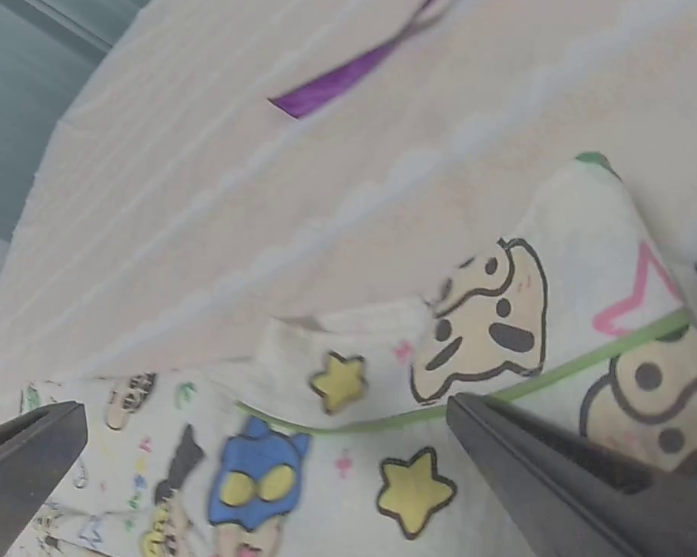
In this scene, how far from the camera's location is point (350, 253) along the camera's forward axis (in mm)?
165

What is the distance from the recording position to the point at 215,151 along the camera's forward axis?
266 mm

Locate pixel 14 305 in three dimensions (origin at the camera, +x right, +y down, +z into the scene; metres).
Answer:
(-0.563, 0.070, 0.536)

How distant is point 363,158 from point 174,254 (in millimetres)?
148

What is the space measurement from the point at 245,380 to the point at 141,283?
0.476 feet

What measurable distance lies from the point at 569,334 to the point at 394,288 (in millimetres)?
62

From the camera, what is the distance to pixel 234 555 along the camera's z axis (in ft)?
0.461

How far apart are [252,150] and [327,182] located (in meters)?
0.079

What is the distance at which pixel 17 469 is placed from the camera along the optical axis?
0.056 meters

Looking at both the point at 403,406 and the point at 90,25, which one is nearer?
the point at 403,406

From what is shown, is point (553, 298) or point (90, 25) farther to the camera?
point (90, 25)

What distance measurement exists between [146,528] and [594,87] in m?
0.273

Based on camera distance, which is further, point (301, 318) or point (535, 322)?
point (301, 318)

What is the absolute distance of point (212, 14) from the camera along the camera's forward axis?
415mm

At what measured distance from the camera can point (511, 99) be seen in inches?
5.65

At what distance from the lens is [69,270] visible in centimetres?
39.1

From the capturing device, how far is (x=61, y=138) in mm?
898

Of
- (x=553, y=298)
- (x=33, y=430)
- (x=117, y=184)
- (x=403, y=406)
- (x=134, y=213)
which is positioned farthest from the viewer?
(x=117, y=184)

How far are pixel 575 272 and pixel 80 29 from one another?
172.5 centimetres

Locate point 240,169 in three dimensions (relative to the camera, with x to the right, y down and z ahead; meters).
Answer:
(-0.066, -0.068, 0.235)

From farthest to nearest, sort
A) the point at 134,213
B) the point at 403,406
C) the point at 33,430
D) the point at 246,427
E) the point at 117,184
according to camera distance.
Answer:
the point at 117,184 > the point at 134,213 > the point at 246,427 > the point at 403,406 > the point at 33,430

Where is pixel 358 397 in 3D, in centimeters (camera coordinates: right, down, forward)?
(0.4, 4.1, 14.1)

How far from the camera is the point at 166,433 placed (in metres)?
0.186
